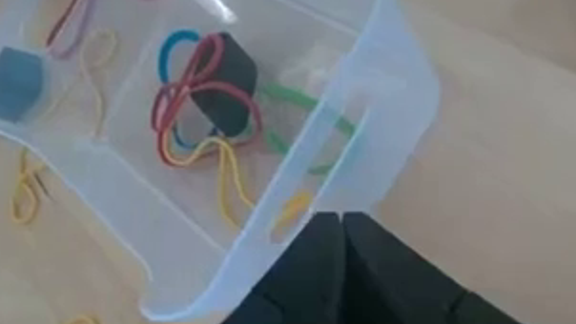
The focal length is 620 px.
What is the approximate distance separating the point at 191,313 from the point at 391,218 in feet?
0.306

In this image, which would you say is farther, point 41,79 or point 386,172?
point 41,79

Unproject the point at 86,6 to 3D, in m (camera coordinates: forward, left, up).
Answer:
(0.395, 0.129, 0.100)

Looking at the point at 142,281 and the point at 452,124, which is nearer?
the point at 452,124

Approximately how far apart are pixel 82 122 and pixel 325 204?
204 mm

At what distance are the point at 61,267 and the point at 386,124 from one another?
21.4 cm

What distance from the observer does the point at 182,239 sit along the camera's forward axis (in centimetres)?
30.1

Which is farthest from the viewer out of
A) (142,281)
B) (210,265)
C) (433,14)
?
(142,281)

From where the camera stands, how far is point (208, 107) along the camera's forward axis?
28.1cm

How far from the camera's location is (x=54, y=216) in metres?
0.357

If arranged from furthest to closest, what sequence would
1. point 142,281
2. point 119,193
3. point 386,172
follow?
1. point 119,193
2. point 142,281
3. point 386,172

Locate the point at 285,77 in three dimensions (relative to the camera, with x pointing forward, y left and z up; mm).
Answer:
(294, 1, 40)

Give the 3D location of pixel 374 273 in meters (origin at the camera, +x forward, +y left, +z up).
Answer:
(0.084, -0.012, -0.015)

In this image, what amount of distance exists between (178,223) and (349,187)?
113 mm

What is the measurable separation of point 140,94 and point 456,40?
0.178m

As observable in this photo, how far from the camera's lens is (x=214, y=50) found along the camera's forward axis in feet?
0.929

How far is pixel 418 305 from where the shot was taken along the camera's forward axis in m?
0.072

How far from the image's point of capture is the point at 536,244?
216 mm

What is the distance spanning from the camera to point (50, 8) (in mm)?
417

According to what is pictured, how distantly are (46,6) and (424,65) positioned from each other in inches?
11.69

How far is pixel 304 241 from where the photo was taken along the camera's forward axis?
9.2 centimetres

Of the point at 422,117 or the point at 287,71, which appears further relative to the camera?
the point at 287,71

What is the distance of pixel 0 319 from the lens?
0.358 meters
